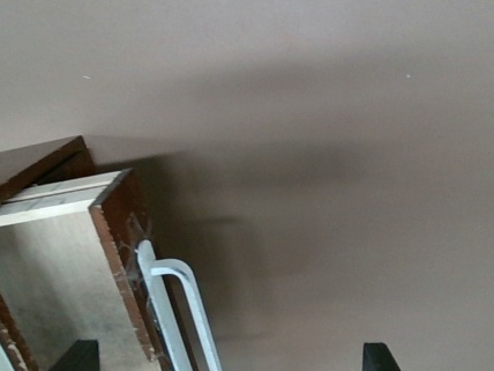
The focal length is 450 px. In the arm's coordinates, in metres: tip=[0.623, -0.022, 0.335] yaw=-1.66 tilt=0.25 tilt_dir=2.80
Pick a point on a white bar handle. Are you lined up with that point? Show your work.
White bar handle: pixel (204, 333)
Spot straight below the gripper: (267, 106)
Offset right in the picture ~ -0.049 m
Offset up in the picture ~ -0.164 m
Picture right, in the arm's axes = (cos(yaw), sin(yaw)) = (cos(-1.66), sin(-1.66)) = (-0.089, -0.996)
Picture up, in the arm's axes = (-sin(yaw), cos(yaw)) = (0.996, -0.089)
Move = offset right * picture right + offset up * picture up = -0.049 * (-0.089, -0.996) + (-0.164) * (0.996, -0.089) = (-0.159, 0.063) m
Goal = tip + move = (0.623, -0.022) + (-0.159, 0.063) = (0.464, 0.041) m
Length of the move = sqrt((-0.159)**2 + 0.063**2) = 0.171 m
Lined up (within 0.02 m)? 0.171 >= 0.02, so no
